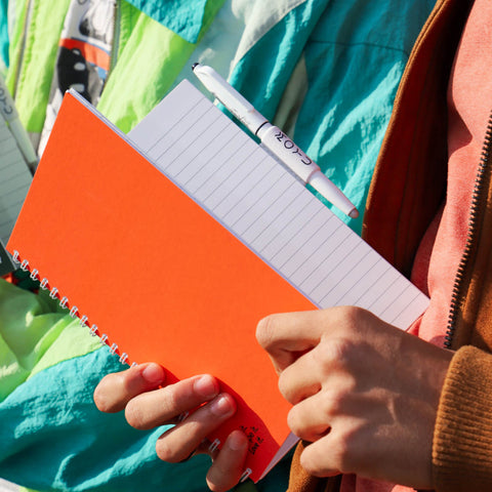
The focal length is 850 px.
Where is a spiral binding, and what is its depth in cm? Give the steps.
Location: (103, 337)
Opposite edges: (12, 255), (248, 477)
Apparent size = √((248 - 12)² + (477 - 255)²) = 324 px
Real size ≈ 19.0 cm
Distance from the camera = focal length × real size / apparent size = 850 × 19.0 / 324 = 49.8 cm
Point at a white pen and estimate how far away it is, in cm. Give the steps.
Location: (273, 137)
Opposite edges: (195, 64), (357, 215)
Apparent size = √((357 - 195)² + (215 - 64)²) = 221 px
Real size ≈ 13.8 cm
Distance from the camera = focal length × real size / apparent size = 850 × 13.8 / 221 = 53.1 cm
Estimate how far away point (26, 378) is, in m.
0.627
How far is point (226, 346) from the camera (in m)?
0.477
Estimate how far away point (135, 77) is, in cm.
64.3
